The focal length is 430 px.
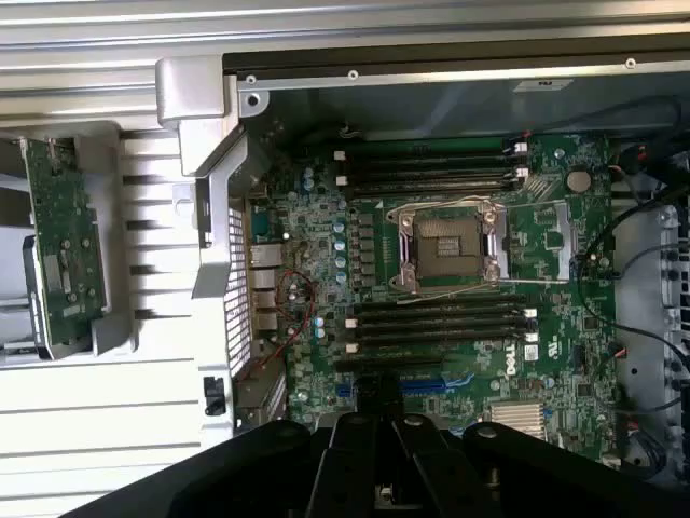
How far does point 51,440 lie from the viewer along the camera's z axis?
37.9cm

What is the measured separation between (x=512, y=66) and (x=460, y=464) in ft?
0.631

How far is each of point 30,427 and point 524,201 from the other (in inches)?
18.88

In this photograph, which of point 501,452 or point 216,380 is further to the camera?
point 216,380

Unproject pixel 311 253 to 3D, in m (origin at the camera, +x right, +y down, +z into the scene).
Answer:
(-0.028, -0.009, 0.358)

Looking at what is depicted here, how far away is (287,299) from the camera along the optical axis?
0.359m

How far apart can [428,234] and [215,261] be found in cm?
19.3

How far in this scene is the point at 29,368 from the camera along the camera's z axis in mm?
378

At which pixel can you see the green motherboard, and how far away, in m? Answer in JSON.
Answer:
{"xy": [312, 226], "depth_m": 0.358}

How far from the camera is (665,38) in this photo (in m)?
0.204

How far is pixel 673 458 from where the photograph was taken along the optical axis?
1.158 feet

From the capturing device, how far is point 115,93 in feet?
1.215

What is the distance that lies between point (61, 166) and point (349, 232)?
227 mm

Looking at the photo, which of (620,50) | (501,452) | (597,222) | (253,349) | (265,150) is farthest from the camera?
(597,222)

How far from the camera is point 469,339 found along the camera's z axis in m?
0.358

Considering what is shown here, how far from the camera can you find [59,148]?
31.8 cm

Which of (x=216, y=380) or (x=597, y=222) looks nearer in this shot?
(x=216, y=380)

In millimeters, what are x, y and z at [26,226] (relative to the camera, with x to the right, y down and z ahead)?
(-257, -31, 340)
